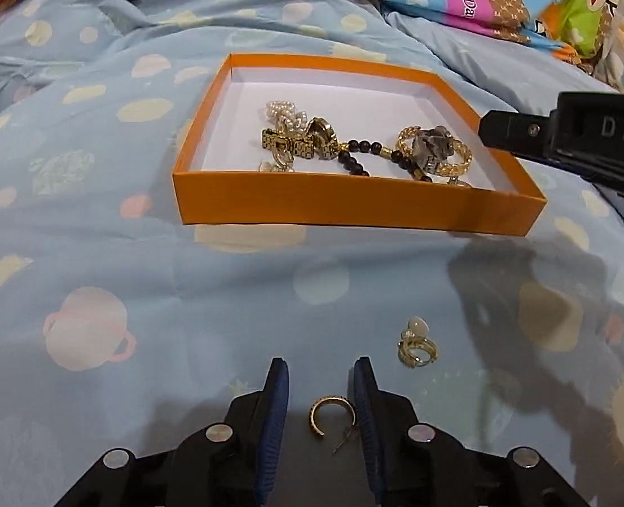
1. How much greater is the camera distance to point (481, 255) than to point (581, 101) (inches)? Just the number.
4.1
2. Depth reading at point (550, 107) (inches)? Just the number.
12.4
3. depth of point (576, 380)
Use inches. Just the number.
5.0
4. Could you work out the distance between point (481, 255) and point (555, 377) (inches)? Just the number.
3.0
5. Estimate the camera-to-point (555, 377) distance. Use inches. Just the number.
5.0
